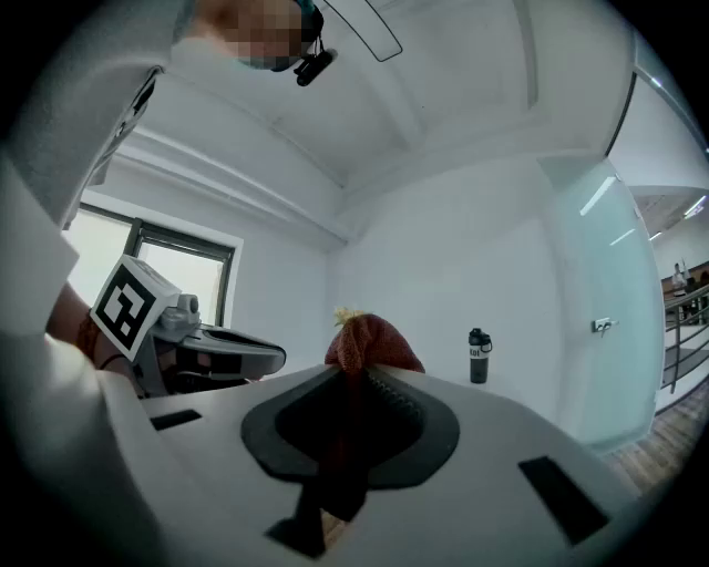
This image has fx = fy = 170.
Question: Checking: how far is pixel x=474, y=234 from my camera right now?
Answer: 1.113 metres, roughly.

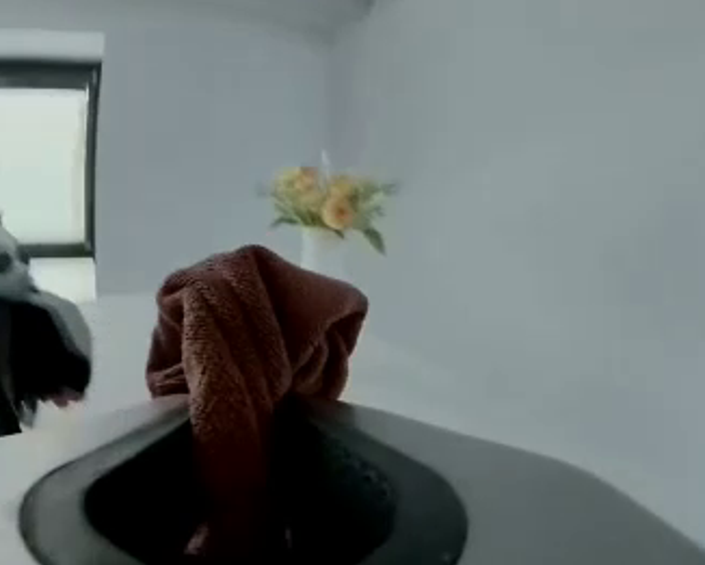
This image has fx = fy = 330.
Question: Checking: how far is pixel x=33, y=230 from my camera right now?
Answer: 0.988 metres, roughly.

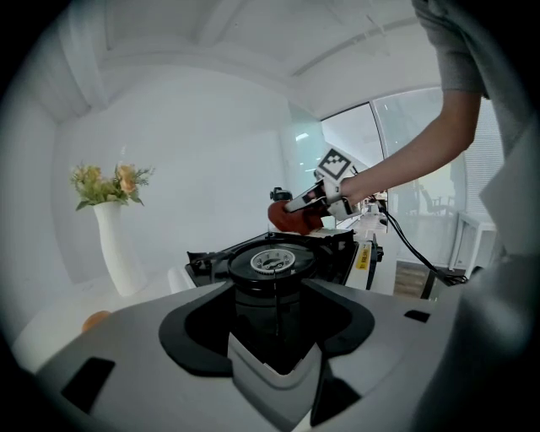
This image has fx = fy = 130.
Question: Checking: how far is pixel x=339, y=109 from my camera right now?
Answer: 1.564 metres, roughly.

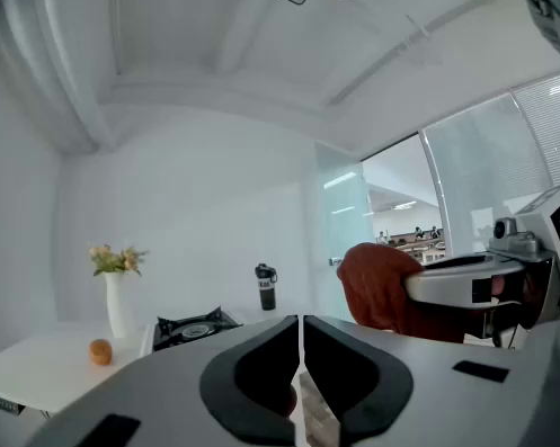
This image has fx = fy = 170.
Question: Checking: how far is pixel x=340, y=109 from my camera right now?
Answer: 2.343 metres, roughly.

